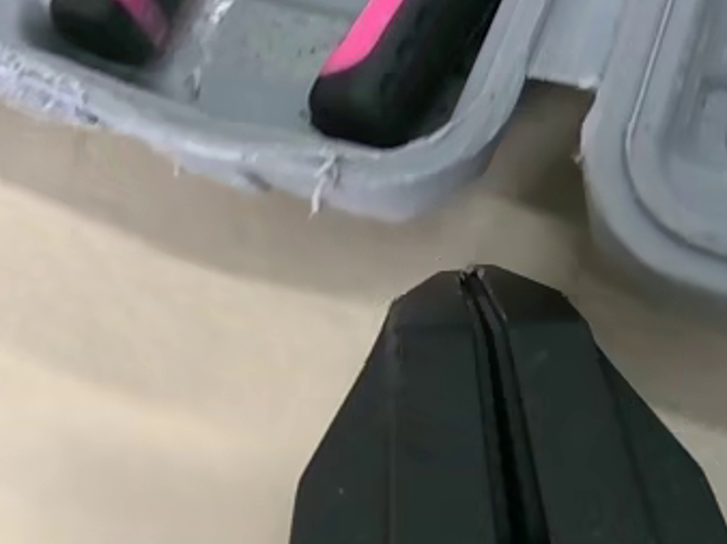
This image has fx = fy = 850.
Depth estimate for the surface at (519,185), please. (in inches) 4.0 inches
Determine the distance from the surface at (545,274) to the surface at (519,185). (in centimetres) 1.2 centimetres
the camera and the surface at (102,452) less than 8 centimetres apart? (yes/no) No
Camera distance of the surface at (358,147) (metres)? 0.100 metres
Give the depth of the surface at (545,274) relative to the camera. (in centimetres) 9.9 centimetres
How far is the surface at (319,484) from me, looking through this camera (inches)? 2.5 inches
